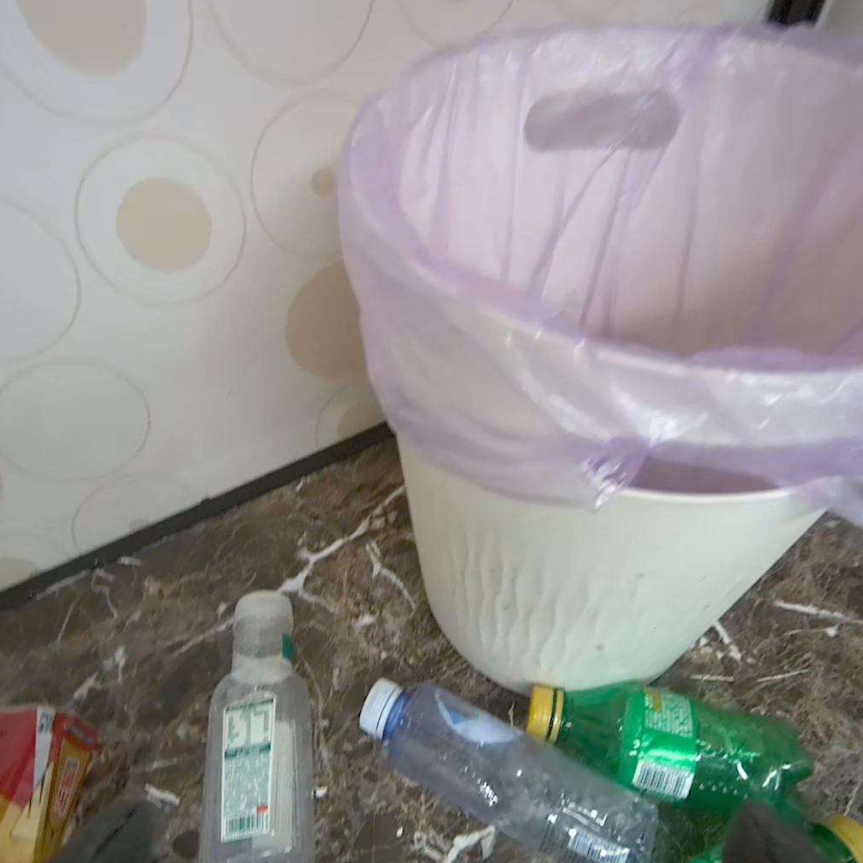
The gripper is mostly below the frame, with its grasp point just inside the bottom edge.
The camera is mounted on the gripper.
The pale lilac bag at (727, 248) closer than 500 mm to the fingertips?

Yes

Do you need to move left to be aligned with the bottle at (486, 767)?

No

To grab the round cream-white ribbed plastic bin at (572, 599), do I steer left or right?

Right

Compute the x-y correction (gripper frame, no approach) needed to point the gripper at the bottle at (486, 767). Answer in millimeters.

31 mm to the right / 188 mm down

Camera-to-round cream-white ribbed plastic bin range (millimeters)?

Approximately 278 mm

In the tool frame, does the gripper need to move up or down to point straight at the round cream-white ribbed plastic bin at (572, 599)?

Down

